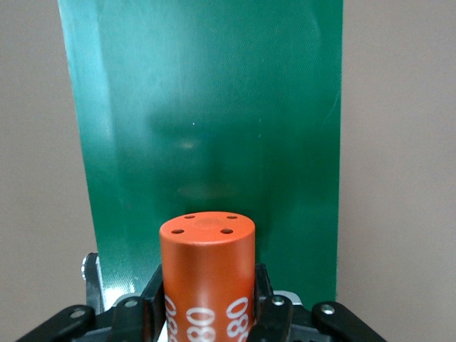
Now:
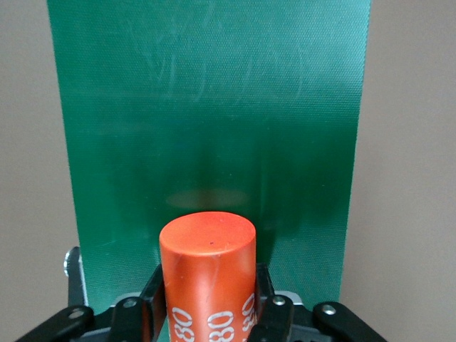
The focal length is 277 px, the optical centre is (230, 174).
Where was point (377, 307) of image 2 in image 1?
[379, 303]
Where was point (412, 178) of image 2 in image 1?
[403, 176]
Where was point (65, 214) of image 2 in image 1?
[80, 222]
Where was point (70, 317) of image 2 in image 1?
on the gripper
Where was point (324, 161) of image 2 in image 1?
[312, 161]
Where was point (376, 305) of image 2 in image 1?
[377, 300]
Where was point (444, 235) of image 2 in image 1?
[438, 230]
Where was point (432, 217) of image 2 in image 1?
[425, 213]
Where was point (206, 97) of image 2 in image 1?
[204, 109]
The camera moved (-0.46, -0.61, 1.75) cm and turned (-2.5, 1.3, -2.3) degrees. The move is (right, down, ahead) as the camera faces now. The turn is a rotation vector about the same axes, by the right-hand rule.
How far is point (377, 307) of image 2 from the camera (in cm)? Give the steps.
Same point in image 1: (379, 303)
Lens distortion: small
Without the rotation = (379, 303) rotated by (2.5, -1.3, 2.3) degrees = (363, 293)
Parallax in x = 363 − 377 = -14 px
Pixels from centre = 363 − 230 = 133 px
Depth = (focal length × move right − pixels from centre × move ahead) / parallax = (277 × (-0.46) − 133 × 1.75) / (-14) = (-127.42 − 232.75) / (-14) = -360.17 / (-14) = 25.7 cm
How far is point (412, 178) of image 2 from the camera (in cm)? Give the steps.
Same point in image 1: (403, 176)
Lens distortion: small
Without the rotation = (403, 176) rotated by (2.5, -1.3, 2.3) degrees = (394, 171)
Parallax in x = 394 − 412 = -18 px
Pixels from centre = 394 − 230 = 164 px
Depth = (focal length × move right − pixels from centre × move ahead) / parallax = (277 × (-0.46) − 164 × 1.75) / (-18) = (-127.42 − 287) / (-18) = -414.42 / (-18) = 23.0 cm
